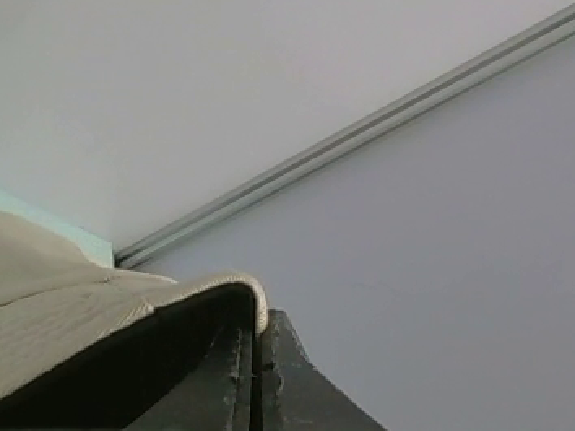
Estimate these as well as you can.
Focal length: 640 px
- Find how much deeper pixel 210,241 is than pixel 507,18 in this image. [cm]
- approx. 20.0 cm
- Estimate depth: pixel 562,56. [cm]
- approx. 82.4 cm
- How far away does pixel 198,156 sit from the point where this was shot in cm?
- approx. 90.8 cm
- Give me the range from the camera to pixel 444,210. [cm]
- approx. 84.1 cm
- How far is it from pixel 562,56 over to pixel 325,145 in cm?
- approx. 33.0 cm
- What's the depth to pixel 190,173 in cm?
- approx. 93.3 cm
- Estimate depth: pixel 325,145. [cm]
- approx. 94.2 cm
